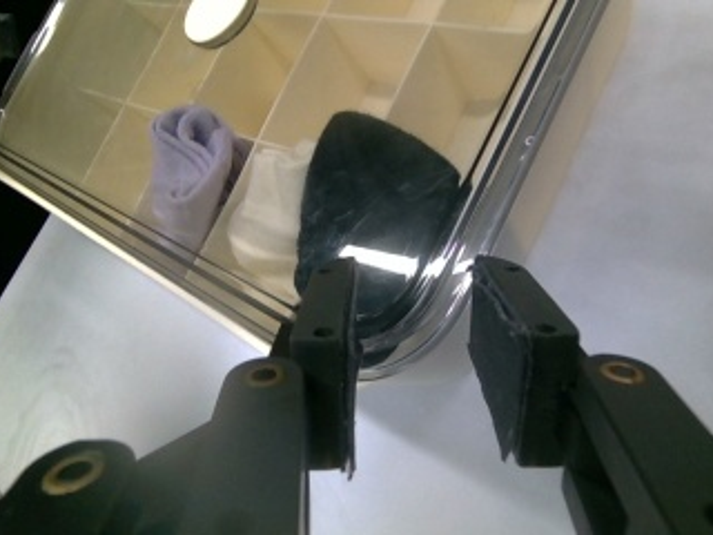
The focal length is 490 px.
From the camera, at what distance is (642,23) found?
0.623ft

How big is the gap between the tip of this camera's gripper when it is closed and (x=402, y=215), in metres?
0.029

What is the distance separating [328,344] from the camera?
0.073 metres

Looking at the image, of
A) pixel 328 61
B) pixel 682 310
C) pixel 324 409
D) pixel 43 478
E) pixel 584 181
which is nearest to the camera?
pixel 43 478

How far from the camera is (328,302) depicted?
3.32 inches

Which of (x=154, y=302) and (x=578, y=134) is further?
(x=154, y=302)

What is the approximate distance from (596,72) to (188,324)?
0.226m

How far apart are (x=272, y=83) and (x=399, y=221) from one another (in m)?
0.176

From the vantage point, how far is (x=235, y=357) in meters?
0.243

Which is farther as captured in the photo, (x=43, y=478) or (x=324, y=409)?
(x=324, y=409)

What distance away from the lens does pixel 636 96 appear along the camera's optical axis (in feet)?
0.600

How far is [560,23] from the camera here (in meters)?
0.123

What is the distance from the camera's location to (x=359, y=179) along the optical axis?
0.459ft

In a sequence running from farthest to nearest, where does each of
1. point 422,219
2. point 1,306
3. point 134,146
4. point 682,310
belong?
1. point 1,306
2. point 134,146
3. point 682,310
4. point 422,219

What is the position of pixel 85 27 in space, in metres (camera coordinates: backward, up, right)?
(-0.289, 0.141, -0.159)

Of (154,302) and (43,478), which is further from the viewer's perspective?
(154,302)

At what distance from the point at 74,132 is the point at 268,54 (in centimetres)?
12.5

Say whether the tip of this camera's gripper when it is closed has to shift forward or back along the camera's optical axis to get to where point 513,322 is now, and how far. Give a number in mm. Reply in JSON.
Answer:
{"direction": "back", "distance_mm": 33}

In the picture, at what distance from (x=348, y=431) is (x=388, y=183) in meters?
0.077

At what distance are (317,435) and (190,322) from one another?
20.6 cm

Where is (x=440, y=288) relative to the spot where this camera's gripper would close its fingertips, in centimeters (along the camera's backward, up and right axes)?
(-0.5, 0.1, 0.7)

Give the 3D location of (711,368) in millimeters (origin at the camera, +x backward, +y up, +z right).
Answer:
(-147, -32, 112)

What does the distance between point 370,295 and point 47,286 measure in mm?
312

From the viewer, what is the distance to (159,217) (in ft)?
0.669

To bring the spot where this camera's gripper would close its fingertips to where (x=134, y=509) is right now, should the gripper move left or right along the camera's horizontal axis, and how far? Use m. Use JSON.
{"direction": "left", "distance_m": 0.038}

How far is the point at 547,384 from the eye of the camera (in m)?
0.073

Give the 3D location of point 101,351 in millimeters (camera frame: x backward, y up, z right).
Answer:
(-296, -50, -153)
